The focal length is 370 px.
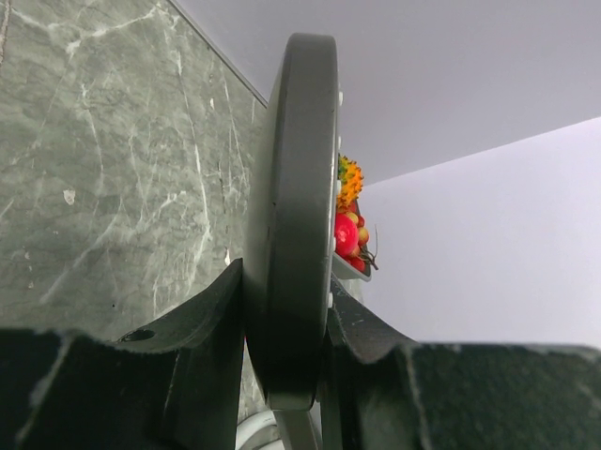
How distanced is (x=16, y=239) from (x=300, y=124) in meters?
0.19

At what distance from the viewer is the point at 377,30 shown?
1.723 ft

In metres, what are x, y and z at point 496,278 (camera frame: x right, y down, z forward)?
(0.459, 0.120, 0.851)

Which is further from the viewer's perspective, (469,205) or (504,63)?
(469,205)

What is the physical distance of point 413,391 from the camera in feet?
0.10

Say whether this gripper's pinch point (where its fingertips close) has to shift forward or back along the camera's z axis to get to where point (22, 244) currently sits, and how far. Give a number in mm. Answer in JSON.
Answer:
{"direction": "forward", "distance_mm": 45}

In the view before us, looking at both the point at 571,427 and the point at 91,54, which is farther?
the point at 91,54

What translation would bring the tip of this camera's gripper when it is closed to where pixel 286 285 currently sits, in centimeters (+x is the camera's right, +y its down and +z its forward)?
(0.3, -0.5, -7.0)

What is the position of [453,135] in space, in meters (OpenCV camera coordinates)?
(0.354, -0.212, 0.843)

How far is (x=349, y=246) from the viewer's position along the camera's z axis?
64.6 cm

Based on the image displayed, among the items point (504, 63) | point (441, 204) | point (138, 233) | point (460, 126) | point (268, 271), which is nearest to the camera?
point (268, 271)

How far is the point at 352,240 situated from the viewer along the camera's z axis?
25.42 inches

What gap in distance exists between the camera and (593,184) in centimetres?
82.3

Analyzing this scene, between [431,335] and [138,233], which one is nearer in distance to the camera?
[138,233]

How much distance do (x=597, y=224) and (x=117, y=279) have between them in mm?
960

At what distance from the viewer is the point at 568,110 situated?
0.80 meters

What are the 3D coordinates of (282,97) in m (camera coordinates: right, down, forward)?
(-0.004, -0.030, 0.085)

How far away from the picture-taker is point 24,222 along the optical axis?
0.20 m

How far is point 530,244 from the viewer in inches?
33.16

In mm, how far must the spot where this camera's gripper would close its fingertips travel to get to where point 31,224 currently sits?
153

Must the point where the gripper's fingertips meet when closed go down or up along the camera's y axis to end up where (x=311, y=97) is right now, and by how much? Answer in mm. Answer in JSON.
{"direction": "up", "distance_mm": 48}

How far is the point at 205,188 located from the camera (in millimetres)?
378

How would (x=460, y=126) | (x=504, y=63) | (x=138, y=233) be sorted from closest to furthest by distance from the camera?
(x=138, y=233), (x=504, y=63), (x=460, y=126)

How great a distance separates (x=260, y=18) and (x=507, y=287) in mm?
762

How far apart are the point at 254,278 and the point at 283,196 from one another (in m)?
0.03

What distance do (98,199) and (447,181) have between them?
87.8cm
